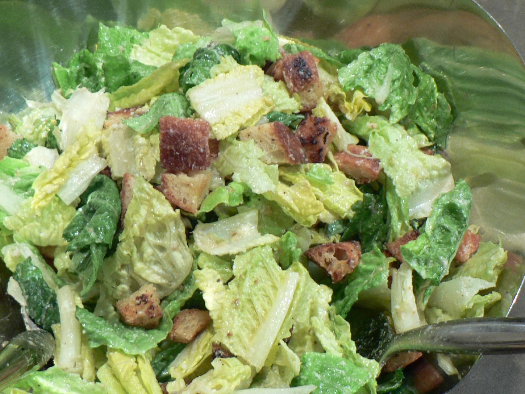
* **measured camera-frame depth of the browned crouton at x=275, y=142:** 0.403 metres
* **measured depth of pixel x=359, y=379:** 0.357 metres
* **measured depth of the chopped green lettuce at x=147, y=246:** 0.384 metres
